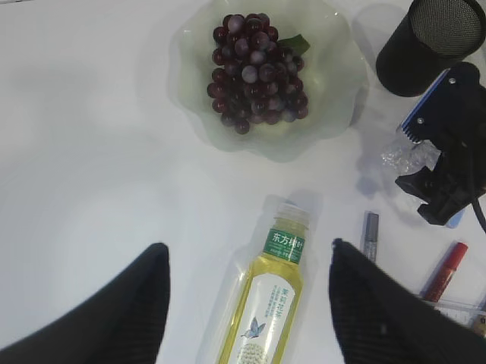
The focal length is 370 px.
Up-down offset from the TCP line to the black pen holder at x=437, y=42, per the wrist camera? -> About 0.056 m up.
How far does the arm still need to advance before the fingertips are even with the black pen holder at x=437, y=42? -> About 0.320 m along the axis.
